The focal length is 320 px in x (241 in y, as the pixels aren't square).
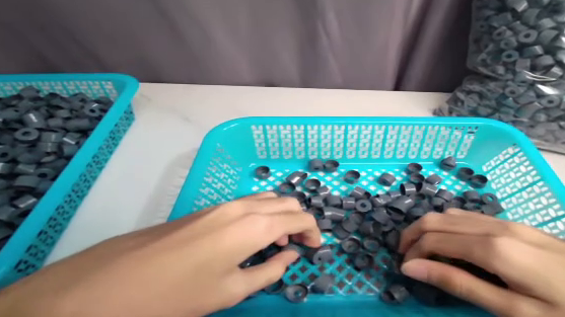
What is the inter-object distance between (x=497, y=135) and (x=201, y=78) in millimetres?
366

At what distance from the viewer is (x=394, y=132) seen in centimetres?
29.1

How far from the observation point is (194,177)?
260 mm

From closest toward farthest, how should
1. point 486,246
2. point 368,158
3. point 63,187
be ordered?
point 486,246 → point 63,187 → point 368,158

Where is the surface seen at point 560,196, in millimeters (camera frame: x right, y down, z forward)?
(204, 39, 215)

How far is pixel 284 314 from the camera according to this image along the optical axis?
218mm

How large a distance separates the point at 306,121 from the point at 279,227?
13.9cm

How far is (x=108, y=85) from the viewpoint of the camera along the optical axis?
0.374 meters

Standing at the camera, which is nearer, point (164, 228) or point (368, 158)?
point (164, 228)

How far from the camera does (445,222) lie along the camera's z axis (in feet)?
0.649

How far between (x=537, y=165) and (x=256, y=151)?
24.8cm

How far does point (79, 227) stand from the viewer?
11.99 inches

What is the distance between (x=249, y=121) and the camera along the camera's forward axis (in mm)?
298

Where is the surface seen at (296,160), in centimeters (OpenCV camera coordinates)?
(1.5, 0.2, 32.7)

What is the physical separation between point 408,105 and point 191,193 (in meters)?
0.301

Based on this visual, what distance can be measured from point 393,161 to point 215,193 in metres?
0.171

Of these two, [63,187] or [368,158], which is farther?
[368,158]

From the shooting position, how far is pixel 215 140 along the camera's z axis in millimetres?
284

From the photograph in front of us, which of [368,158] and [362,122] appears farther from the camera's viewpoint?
[368,158]

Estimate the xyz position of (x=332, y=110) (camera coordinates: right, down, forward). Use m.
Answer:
(0.065, -0.083, 0.411)

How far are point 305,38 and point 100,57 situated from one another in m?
0.264

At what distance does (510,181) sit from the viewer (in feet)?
0.858

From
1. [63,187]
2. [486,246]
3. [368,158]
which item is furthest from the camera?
[368,158]
